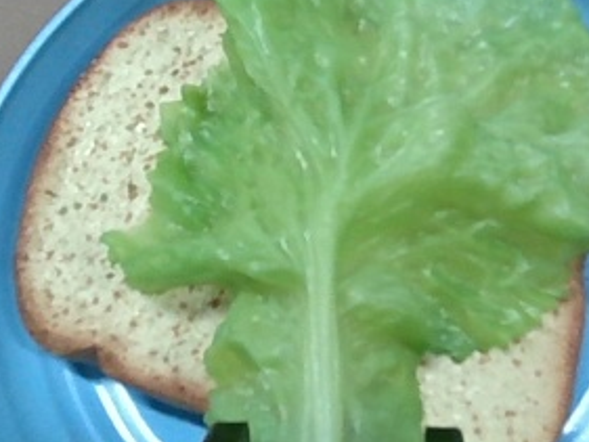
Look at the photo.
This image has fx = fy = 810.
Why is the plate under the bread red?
The plate isn't red; it is blue.
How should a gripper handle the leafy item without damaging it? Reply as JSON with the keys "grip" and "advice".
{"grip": "gentle", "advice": "Pinch it lightly at the thick central rib and lift slowly so the leaf doesn't tear."}
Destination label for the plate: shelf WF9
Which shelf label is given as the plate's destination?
The plate's destination is shelf WF9.
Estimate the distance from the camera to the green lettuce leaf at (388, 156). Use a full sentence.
In this image, the depth of the green lettuce leaf at (388, 156) is roughly 6.9 in.
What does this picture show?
A green lettuce leaf lies on top of speckled bread with a brown crust on a blue plate.
